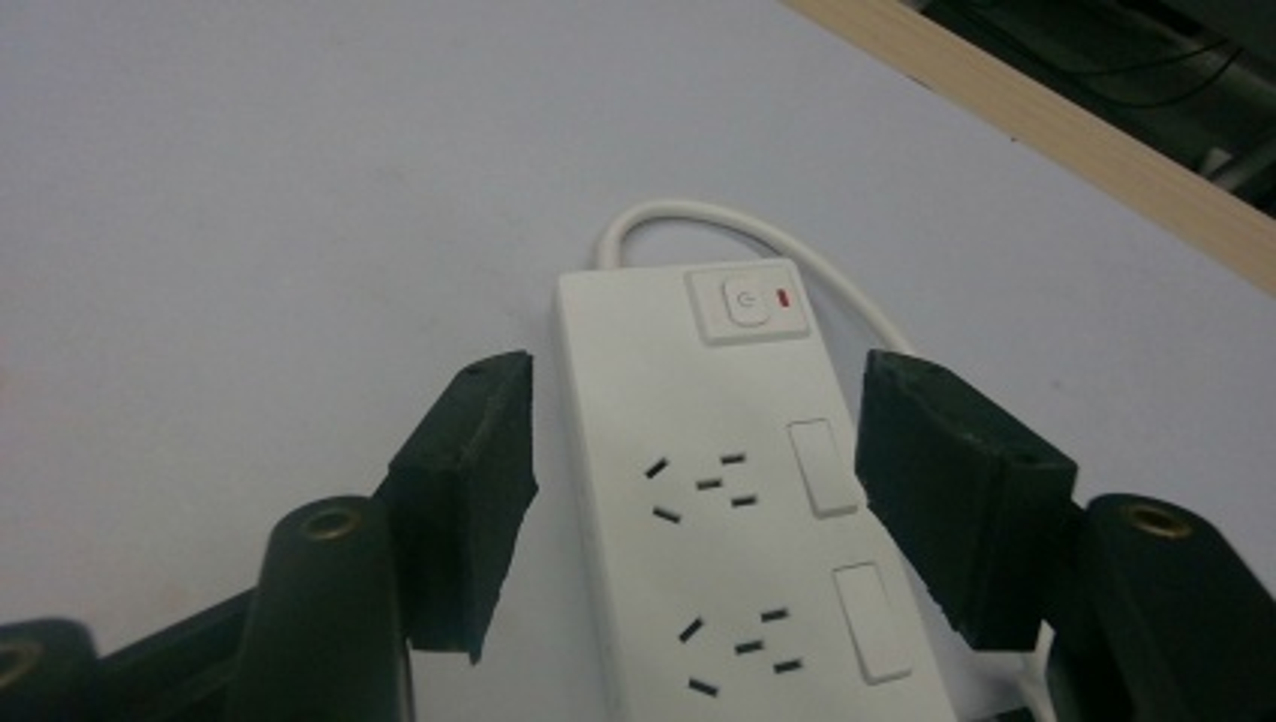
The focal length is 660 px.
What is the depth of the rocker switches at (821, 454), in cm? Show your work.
Actual size ≈ 2.7 cm
Opposite edges: (811, 423), (840, 512)
Apparent size = √((840 - 811)² + (512 - 423)²) = 94 px
Depth = focal length × actual size / apparent size = 660 × 2.7 / 94 = 19.0 cm
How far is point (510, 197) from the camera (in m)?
0.254
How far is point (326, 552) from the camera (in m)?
0.063
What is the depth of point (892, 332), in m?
0.223
